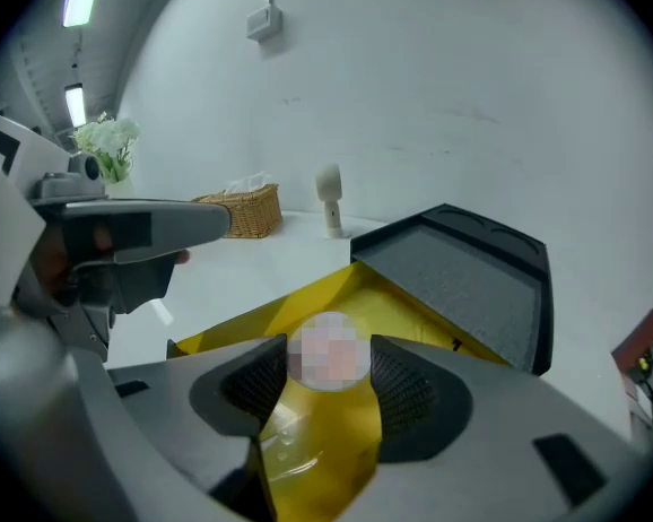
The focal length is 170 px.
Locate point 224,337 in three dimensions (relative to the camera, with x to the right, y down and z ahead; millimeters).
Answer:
(-101, 76, 147)

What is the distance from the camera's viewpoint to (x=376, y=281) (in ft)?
0.760

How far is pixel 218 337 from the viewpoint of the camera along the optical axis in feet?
0.469

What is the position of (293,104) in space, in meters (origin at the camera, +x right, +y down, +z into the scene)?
(-0.088, -0.406, 0.345)

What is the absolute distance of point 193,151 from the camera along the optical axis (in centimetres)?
60.8

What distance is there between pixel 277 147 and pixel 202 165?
0.484 meters

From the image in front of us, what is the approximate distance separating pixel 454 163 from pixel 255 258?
1.486 feet

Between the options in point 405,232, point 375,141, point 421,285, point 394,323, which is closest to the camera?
point 421,285

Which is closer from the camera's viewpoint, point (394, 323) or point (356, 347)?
point (356, 347)

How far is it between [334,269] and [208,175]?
781 mm

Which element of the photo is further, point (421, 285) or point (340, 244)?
point (340, 244)

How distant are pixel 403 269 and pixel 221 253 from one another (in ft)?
1.177

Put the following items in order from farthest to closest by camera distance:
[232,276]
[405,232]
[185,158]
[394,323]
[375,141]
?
1. [185,158]
2. [375,141]
3. [232,276]
4. [405,232]
5. [394,323]

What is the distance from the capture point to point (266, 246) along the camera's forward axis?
1.156 ft

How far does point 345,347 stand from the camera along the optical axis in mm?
98

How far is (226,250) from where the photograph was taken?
0.355 meters

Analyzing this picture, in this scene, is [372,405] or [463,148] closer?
[372,405]

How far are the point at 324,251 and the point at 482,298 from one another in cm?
25.3

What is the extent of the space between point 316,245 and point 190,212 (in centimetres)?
26.7

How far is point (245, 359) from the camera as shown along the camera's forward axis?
2.51 inches

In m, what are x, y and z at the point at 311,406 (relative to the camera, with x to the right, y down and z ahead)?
(-0.013, 0.125, 0.122)

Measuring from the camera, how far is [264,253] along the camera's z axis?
1.083 feet

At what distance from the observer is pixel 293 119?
0.369m
